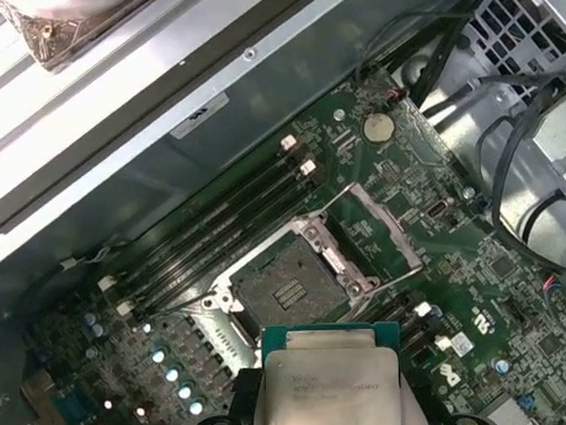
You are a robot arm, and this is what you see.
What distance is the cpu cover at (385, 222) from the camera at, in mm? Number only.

322

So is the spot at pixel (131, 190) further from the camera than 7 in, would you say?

Yes.

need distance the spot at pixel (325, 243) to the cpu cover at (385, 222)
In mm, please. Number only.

43

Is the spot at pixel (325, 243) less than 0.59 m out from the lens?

Yes.

